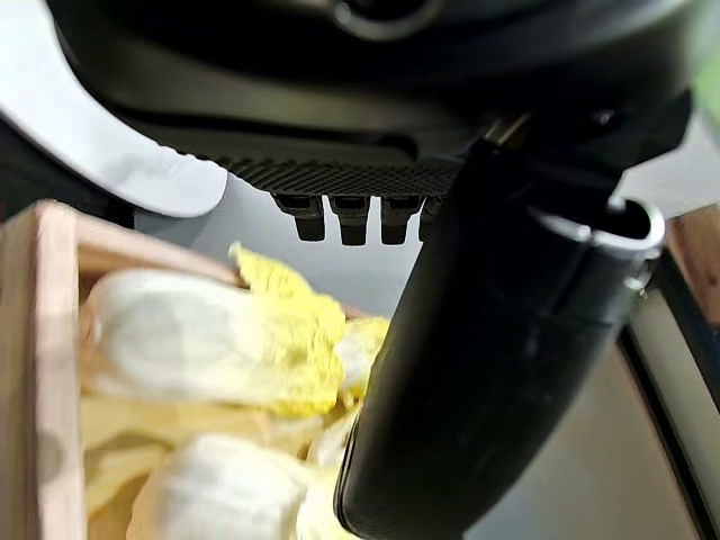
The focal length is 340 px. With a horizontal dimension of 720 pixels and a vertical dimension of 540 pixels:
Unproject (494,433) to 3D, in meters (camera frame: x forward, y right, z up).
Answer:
(0.060, 0.020, -0.027)

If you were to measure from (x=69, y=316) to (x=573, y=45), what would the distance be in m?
0.185

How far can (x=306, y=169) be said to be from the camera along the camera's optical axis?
0.243 ft

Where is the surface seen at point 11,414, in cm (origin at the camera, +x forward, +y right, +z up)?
(12.1, -13.3, -4.8)

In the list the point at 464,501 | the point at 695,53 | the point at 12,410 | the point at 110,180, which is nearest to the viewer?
the point at 695,53

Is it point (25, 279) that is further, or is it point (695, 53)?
point (25, 279)

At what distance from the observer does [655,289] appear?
13.71 inches

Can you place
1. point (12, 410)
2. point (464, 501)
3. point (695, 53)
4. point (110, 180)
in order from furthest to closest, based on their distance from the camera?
1. point (110, 180)
2. point (12, 410)
3. point (464, 501)
4. point (695, 53)

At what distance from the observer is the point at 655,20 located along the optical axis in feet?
0.126

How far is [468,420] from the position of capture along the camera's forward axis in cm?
6.0

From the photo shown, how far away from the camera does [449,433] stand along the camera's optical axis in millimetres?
62

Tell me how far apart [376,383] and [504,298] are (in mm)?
35

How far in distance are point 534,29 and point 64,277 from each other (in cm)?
18.4

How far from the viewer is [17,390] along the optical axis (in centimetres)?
12.2

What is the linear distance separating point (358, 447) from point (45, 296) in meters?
0.142

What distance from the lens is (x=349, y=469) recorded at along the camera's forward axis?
85 millimetres

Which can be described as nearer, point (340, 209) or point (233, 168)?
point (233, 168)

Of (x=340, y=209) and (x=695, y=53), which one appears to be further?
(x=340, y=209)

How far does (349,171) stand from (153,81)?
36mm

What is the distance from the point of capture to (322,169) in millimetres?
73

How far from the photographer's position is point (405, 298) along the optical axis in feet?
0.216

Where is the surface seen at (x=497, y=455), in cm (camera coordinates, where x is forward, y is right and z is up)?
(6.2, 2.2, -3.2)

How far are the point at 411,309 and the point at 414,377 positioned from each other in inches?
0.48
